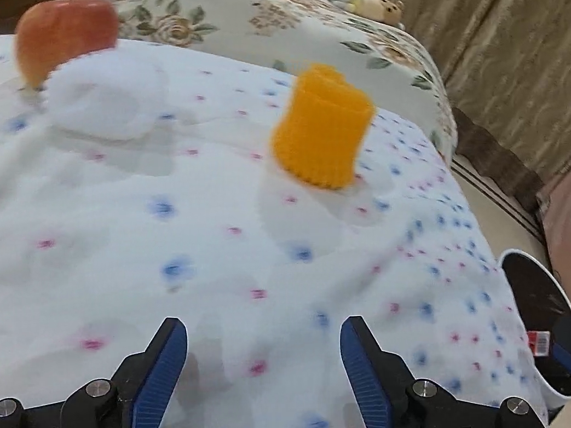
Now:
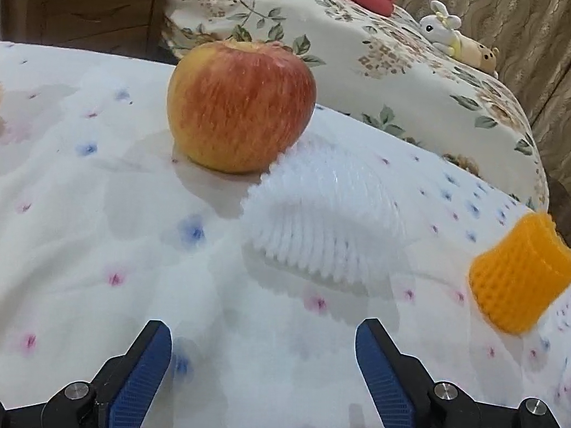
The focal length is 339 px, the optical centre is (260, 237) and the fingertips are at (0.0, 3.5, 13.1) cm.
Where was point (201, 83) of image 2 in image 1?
[25, 27]
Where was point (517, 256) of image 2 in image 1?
[294, 105]
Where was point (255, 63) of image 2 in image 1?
[62, 4]
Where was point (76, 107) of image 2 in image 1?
out of view
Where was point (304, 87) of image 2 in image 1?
[96, 14]
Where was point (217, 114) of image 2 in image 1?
[34, 45]
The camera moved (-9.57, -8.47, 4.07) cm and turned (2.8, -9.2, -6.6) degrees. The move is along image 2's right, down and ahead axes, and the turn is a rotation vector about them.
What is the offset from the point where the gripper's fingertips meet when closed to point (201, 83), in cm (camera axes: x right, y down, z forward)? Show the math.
In image 1: (25, 27)
Lens distortion: too large to triangulate
Depth ≈ 16.0 cm
Right of the camera ≈ -3.1 cm
Down from the camera ≈ -8.0 cm
From the fingertips = (right, down, depth) - fingertips = (-3.1, -8.0, 16.0) - (0.0, 3.5, 13.1) = (-3.1, -11.5, 2.9) cm
Would the fingertips close on that exact spot? no
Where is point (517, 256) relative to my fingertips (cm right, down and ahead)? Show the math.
In image 1: (294, 105)
Lens distortion: too large to triangulate
Depth ≈ 16.6 cm
Right of the camera ≈ 16.0 cm
Down from the camera ≈ 1.2 cm
From the fingertips = (right, down, depth) - fingertips = (16.0, 1.2, 16.6) - (0.0, 3.5, 13.1) = (16.0, -2.3, 3.5) cm
Would the fingertips close on that exact spot? no
